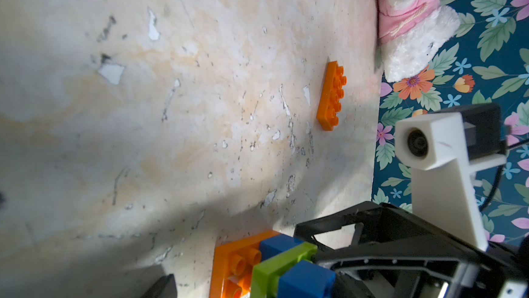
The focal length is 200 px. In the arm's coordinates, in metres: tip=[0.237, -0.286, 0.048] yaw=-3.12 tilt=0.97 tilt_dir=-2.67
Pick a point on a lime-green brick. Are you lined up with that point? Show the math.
Lime-green brick: at (270, 269)
Going straight down, the gripper lands at: (256, 285)
Offset right in the picture ≈ 0.008 m
Offset up in the picture ≈ 0.004 m
Picture right, in the arm's axes = (cos(yaw), sin(yaw)) = (cos(-3.12), sin(-3.12)) = (-1.000, -0.022)
Picture up, in the arm's axes = (-sin(yaw), cos(yaw)) = (0.022, -1.000)
Move = offset right × picture right + offset up × picture up = 0.008 × (-1.000, -0.022) + 0.004 × (0.022, -1.000) = (-0.008, -0.004) m
Target = tip + move = (0.237, -0.286) + (-0.008, -0.004) = (0.229, -0.290) m
Distance to move = √((-0.008)² + (-0.004)²) = 0.009 m
Lined up (within 0.02 m)? 0.009 < 0.02, so yes
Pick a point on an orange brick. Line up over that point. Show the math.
Orange brick: at (332, 92)
Going straight down, the gripper lands at: (256, 285)
Offset right in the picture ≈ 0.161 m
Offset up in the picture ≈ 0.117 m
Picture right, in the arm's axes = (cos(yaw), sin(yaw)) = (cos(-3.12), sin(-3.12)) = (-1.000, -0.022)
Picture up, in the arm's axes = (-sin(yaw), cos(yaw)) = (0.022, -1.000)
Move = offset right × picture right + offset up × picture up = 0.161 × (-1.000, -0.022) + 0.117 × (0.022, -1.000) = (-0.158, -0.121) m
Target = tip + move = (0.237, -0.286) + (-0.158, -0.121) = (0.079, -0.407) m
Distance to move = √((-0.158)² + (-0.121)²) = 0.199 m
Lined up to begin with (within 0.02 m)? 0.199 ≥ 0.02, so no
